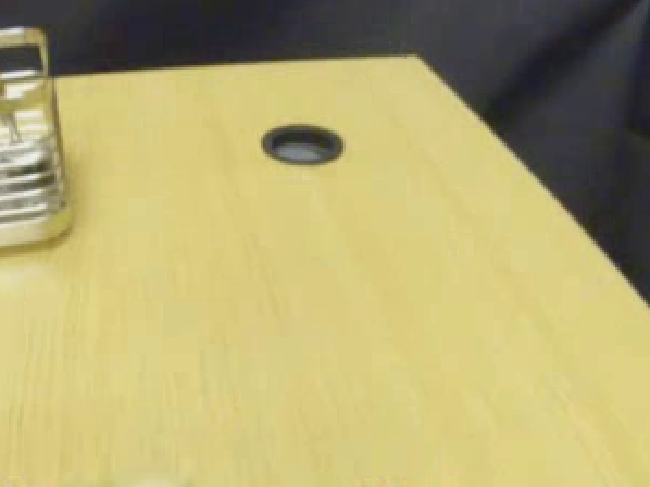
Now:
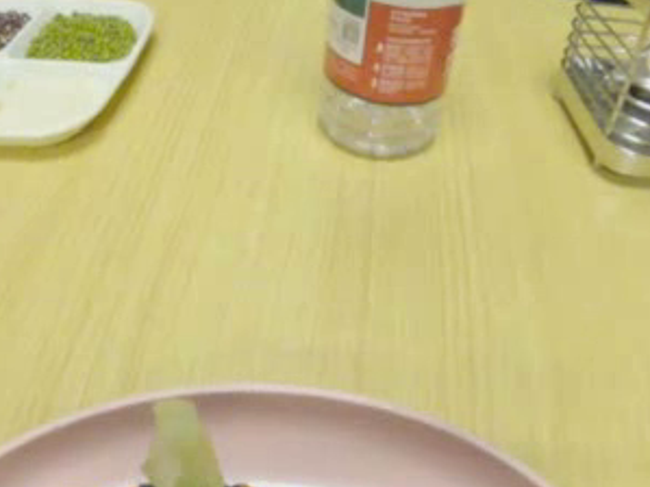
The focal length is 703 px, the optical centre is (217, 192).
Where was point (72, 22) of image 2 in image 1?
out of view
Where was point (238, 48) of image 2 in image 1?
out of view
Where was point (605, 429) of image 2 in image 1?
out of view
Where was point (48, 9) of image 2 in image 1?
out of view
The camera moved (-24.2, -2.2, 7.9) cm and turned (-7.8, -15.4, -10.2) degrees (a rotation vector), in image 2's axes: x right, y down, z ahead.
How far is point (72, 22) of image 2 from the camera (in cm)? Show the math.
Same point in image 1: out of view, so can't triangulate
Depth by eye ~ 43.2 cm
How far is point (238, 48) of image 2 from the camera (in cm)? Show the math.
Same point in image 1: out of view, so can't triangulate
Depth by eye ~ 42.9 cm
